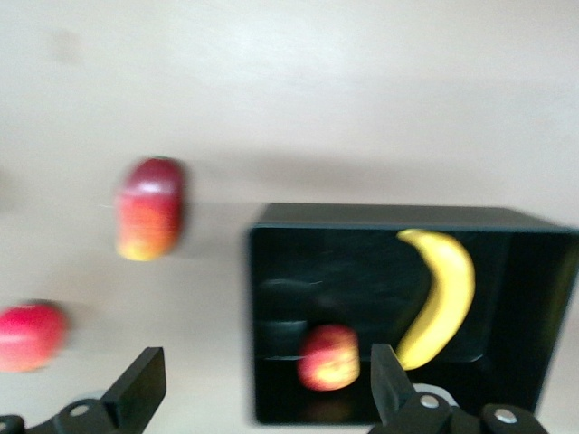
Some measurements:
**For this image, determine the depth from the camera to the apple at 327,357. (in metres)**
Depth: 0.41 m.

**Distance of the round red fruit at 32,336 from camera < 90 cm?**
yep

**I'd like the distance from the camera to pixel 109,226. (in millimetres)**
About 420 mm from the camera.

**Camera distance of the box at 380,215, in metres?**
I'd estimate 0.36 m.

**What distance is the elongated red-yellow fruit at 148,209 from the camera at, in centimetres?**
Depth: 36 cm.

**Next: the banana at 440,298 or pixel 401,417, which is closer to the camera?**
Pixel 401,417, I think.

